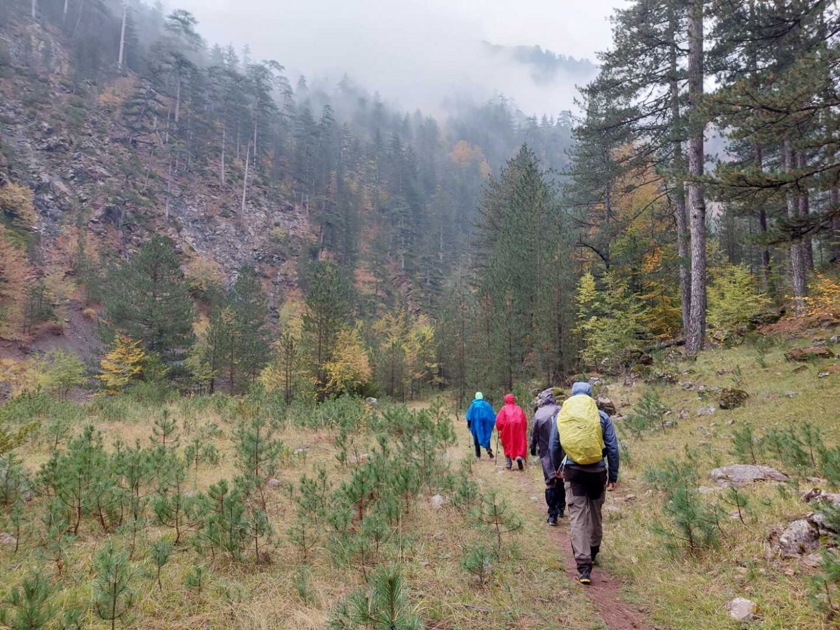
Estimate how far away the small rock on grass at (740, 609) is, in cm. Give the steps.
Edges: (726, 607), (755, 607)
Real span ~ 19.7 cm
Span in the image = 755 - 726 = 29 px
Focal length ~ 380 px
Depth = focal length * real span / span in the image = 380 * 19.7 / 29 = 258.1 cm
